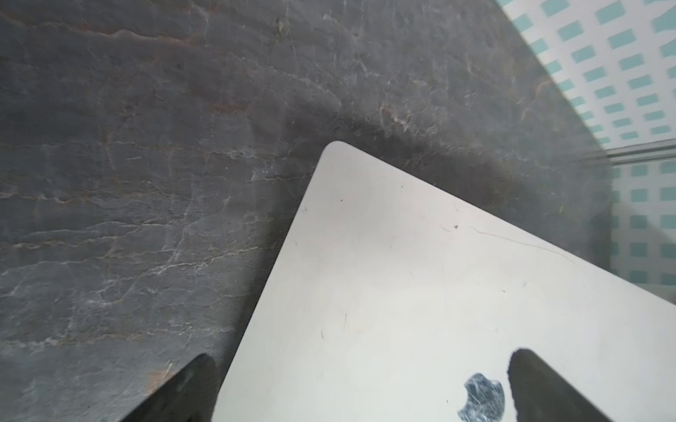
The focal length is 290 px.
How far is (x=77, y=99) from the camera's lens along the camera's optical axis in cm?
15.4

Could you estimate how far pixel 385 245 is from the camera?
0.184 m

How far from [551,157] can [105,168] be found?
562 millimetres

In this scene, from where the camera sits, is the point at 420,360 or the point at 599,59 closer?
the point at 420,360

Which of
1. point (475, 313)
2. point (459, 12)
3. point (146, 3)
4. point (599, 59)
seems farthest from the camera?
point (599, 59)

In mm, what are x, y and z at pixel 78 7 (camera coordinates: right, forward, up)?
(-128, 155, 95)

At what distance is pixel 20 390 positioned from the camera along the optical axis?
5.56 inches

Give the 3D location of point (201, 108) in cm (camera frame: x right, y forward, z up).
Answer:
(-8.1, 18.3, 5.8)

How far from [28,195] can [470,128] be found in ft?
1.190

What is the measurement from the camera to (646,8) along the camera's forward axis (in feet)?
1.212

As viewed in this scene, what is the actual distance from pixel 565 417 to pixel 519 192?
39.2cm

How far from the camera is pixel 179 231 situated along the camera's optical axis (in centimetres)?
17.4

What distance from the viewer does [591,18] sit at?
15.80 inches

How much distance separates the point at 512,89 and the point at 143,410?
483 millimetres

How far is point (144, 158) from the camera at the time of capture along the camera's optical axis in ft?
0.548

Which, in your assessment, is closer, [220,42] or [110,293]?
[110,293]

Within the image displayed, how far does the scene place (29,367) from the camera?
0.469 feet

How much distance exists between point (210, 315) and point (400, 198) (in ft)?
0.432

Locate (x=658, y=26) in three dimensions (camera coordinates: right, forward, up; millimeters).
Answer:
(468, 386, 253)

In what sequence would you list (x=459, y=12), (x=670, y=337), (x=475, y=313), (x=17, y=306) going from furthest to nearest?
(x=459, y=12), (x=670, y=337), (x=475, y=313), (x=17, y=306)

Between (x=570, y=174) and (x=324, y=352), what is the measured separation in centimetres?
56.1

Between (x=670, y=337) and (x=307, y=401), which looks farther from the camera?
(x=670, y=337)

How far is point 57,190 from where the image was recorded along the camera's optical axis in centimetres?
14.9
